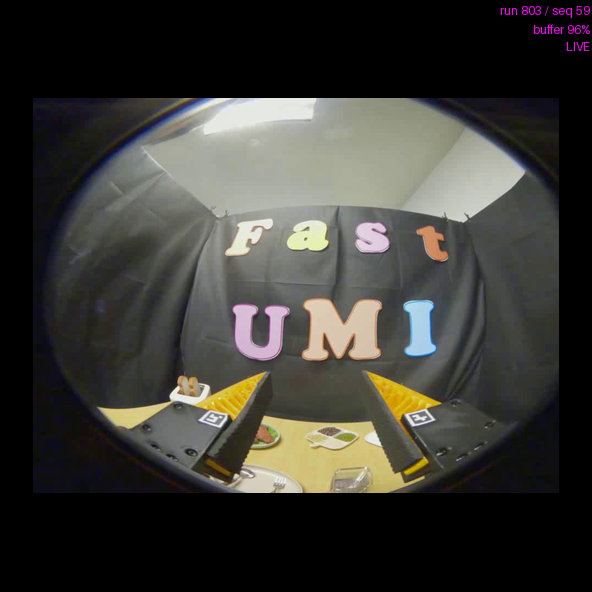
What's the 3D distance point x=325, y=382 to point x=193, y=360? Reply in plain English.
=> The distance is about 75cm.
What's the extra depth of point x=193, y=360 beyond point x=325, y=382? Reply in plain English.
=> Roughly 16cm.
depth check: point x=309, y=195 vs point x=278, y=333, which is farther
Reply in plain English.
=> Point x=309, y=195, I'd say.
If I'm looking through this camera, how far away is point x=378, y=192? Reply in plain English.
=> It's roughly 178cm from the lens.
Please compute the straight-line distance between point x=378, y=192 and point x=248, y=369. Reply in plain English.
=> 254cm
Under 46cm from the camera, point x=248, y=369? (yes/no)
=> no
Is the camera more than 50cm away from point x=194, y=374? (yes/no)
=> yes
